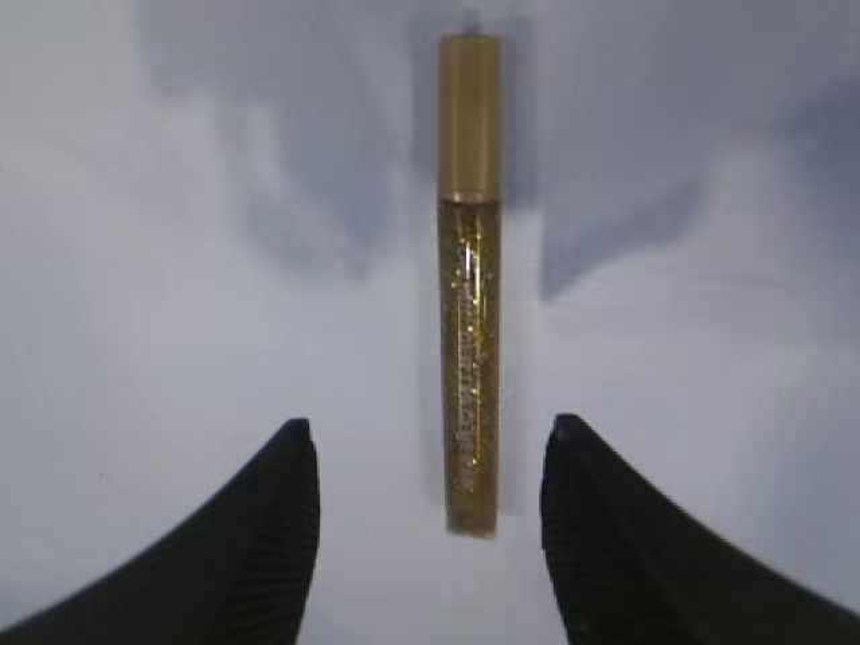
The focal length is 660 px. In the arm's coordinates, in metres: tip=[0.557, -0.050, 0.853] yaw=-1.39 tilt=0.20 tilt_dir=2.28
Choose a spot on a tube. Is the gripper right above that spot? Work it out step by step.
Tube: at (469, 282)
Spot straight below the gripper: (451, 326)
Error right in the image ≈ 0.004 m
Error up in the image ≈ 0.011 m
Image right, in the arm's axes = (cos(yaw), sin(yaw)) = (cos(-1.39), sin(-1.39)) = (0.180, -0.984)
Image up, in the arm's axes = (-sin(yaw), cos(yaw)) = (0.984, 0.180)
Move = error right × image right + error up × image up = 0.004 × (0.180, -0.984) + 0.011 × (0.984, 0.180) = (0.012, -0.002) m
Target = tip + move = (0.557, -0.050) + (0.012, -0.002) = (0.569, -0.052) m
Length of the move = √(0.012² + (-0.002)²) = 0.012 m
Lined up (within 0.02 m)? 0.012 < 0.02, so yes
